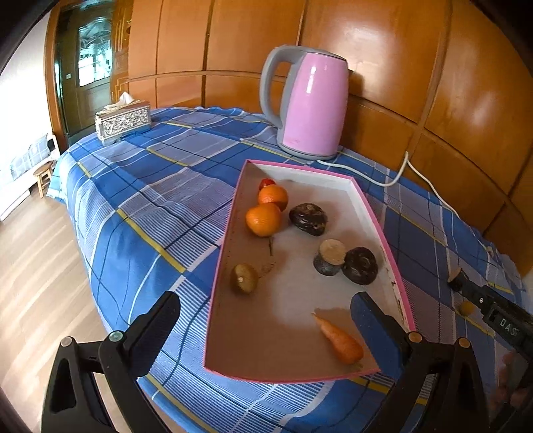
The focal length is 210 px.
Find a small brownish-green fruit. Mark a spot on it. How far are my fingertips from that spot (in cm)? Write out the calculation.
Where the fingertips would meet: at (264, 285), depth ≈ 13.1 cm
Small brownish-green fruit: at (244, 278), depth ≈ 17.7 cm
Forward = object depth − fingertip depth = 17.7 − 13.1 = 4.6 cm
Right of the fingertips ≈ -1.8 cm
Down from the fingertips ≈ 0.6 cm
Distance = √(forward² + right² + down²) = √(4.6² + (-1.8)² + 0.6²) = 5.0 cm
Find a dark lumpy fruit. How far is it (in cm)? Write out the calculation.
Position in the image: (307, 219)
Edge pixels: (291, 208), (326, 226)
Apparent size = √((326 − 291)² + (226 − 208)²) = 39 px
Actual size ≈ 4.9 cm
Depth = focal length × actual size / apparent size = 210 × 4.9 / 39 = 26.4 cm
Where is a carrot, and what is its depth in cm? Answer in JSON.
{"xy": [339, 340], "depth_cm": 14.9}
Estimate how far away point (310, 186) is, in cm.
33.7
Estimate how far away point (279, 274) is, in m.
0.209
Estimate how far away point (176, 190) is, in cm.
29.4
